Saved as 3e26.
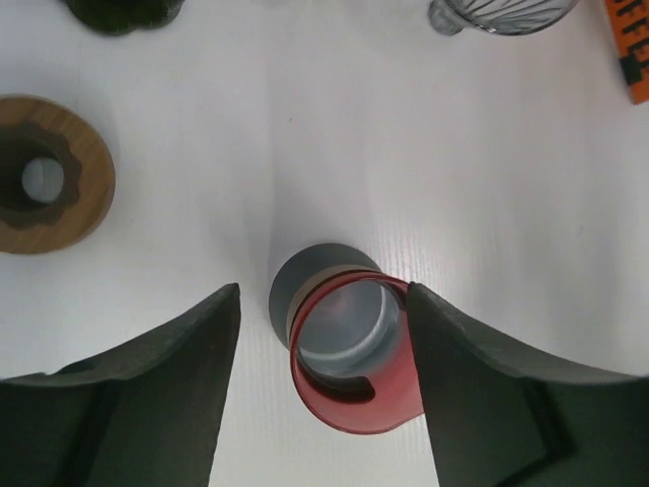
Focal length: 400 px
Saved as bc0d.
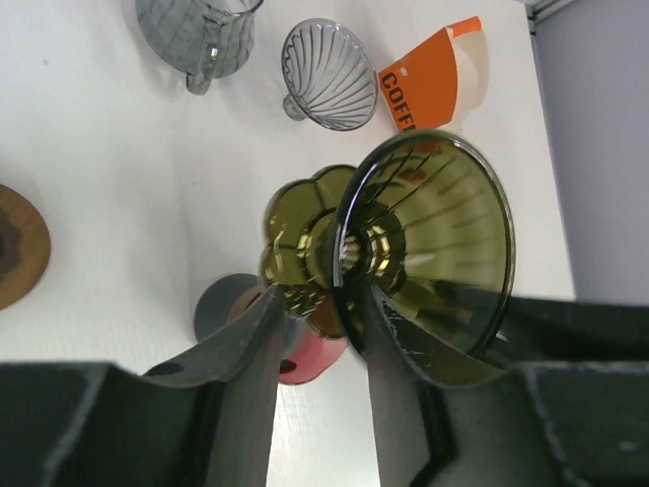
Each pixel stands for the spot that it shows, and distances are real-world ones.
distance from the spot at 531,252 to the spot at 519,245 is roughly 3.5 centimetres
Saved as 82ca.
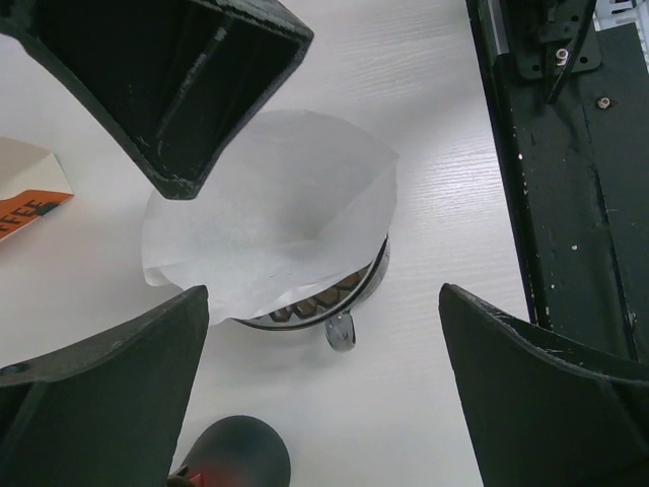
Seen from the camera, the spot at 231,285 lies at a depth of 19.3 centimetres.
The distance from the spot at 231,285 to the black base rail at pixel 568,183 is 30.5 centimetres.
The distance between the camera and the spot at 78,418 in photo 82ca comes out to 7.2 centimetres.
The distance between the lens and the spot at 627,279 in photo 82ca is 32.3 centimetres.
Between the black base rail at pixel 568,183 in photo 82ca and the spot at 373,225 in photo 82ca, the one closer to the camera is the spot at 373,225 in photo 82ca.
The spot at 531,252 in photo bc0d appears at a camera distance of 67.1 centimetres.
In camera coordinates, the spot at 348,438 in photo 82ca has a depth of 34.0 centimetres.
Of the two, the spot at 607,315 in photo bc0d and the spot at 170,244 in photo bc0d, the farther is the spot at 170,244 in photo bc0d.
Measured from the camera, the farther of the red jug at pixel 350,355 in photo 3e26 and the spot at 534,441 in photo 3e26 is the red jug at pixel 350,355 in photo 3e26.
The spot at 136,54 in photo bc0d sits 36.2 centimetres from the camera.
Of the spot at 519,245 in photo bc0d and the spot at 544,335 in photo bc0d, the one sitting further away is the spot at 519,245 in photo bc0d.
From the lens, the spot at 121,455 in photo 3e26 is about 6.7 centimetres away.
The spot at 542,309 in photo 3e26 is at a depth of 32.9 centimetres.
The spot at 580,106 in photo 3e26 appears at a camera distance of 32.8 centimetres.
